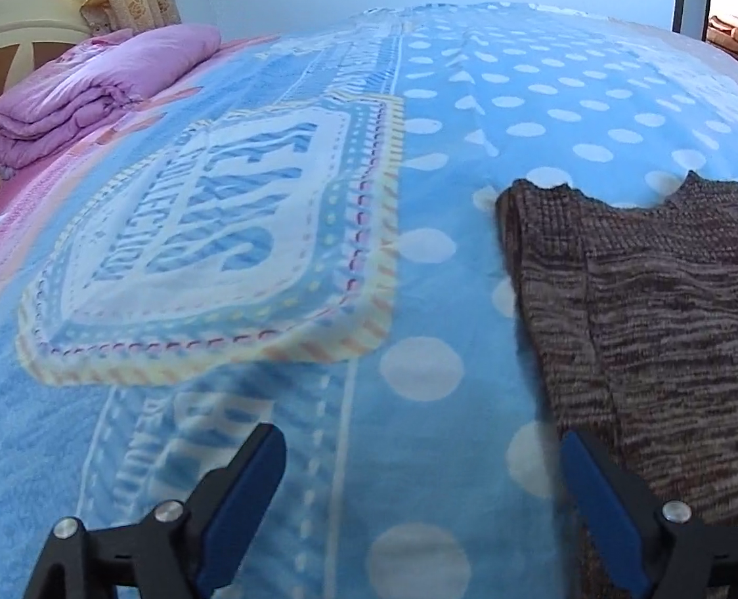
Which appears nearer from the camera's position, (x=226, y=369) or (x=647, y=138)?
(x=226, y=369)

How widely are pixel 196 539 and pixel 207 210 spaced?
22.8 centimetres

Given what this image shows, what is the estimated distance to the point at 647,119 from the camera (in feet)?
0.909

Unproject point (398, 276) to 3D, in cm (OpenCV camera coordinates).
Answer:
(1.3, -1.0, 17.9)

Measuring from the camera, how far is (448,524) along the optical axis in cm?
10.5

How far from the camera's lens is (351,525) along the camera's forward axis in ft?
0.359

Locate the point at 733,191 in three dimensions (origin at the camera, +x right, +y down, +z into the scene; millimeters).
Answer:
(253, -84, 189)

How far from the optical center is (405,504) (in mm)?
112

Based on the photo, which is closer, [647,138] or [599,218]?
[599,218]

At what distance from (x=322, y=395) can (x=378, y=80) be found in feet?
1.184

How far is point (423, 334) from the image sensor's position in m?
0.155

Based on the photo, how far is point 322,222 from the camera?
215 millimetres

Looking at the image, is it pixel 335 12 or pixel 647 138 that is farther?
pixel 335 12

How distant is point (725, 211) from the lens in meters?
0.168

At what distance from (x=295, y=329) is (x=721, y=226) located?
0.764ft

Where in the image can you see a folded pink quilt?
(96, 85)

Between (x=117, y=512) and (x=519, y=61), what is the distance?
1.827 ft

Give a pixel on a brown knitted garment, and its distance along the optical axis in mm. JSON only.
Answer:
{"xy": [727, 321], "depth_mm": 119}

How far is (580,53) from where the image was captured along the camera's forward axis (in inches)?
17.37

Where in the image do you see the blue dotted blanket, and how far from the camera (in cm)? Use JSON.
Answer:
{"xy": [418, 243], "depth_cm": 19.3}
